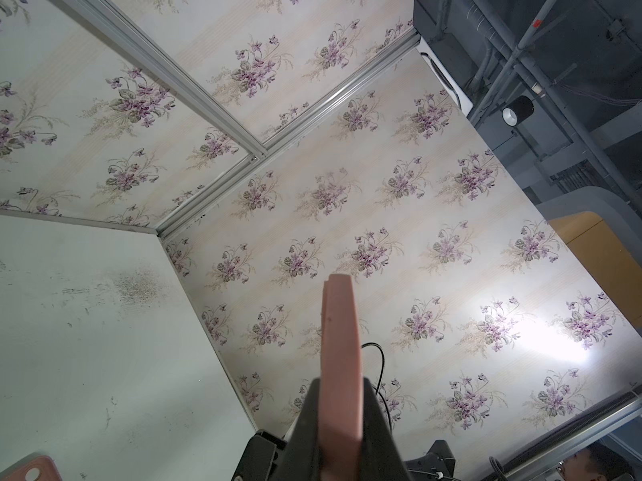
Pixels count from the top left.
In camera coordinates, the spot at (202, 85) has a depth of 586mm.
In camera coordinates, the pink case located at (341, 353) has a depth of 75mm.
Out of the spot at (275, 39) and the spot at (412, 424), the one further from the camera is the spot at (412, 424).
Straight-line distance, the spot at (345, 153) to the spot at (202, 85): 404mm.
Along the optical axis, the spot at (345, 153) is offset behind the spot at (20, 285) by 339mm.
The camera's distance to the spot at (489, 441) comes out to 679mm.
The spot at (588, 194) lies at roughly 1882mm from the camera.
